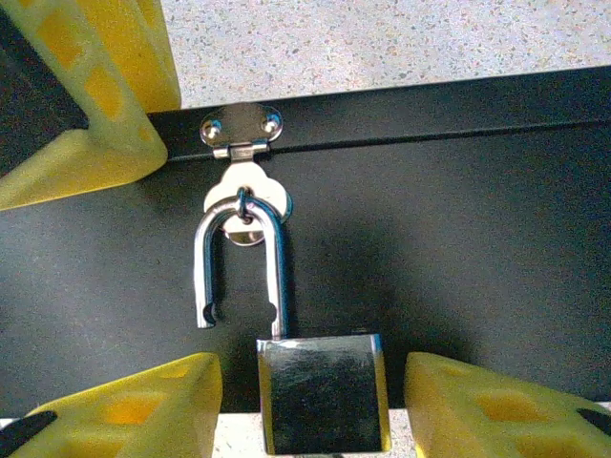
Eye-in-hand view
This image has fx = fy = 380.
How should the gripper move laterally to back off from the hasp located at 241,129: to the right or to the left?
right

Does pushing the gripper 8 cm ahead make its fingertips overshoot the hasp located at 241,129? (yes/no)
yes

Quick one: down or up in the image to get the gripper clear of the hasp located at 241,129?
down

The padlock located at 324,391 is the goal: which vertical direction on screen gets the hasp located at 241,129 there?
down

